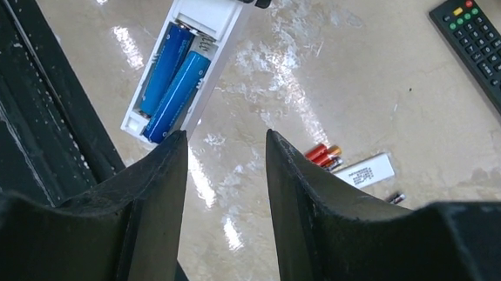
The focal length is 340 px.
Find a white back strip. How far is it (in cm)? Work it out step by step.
Pixel: (363, 170)
Edges: (359, 162), (369, 185)
Apparent span = sqrt((369 - 359)^2 + (185 - 162)^2) = 25 px
True span: about 3.0 cm
Distance from the camera = focal length * true span / apparent span = 340 * 3.0 / 25 = 40.8 cm
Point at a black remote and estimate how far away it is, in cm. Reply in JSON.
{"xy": [475, 38], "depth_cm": 38.3}
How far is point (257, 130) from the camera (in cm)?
41.6
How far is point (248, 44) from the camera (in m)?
0.413
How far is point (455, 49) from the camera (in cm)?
39.5
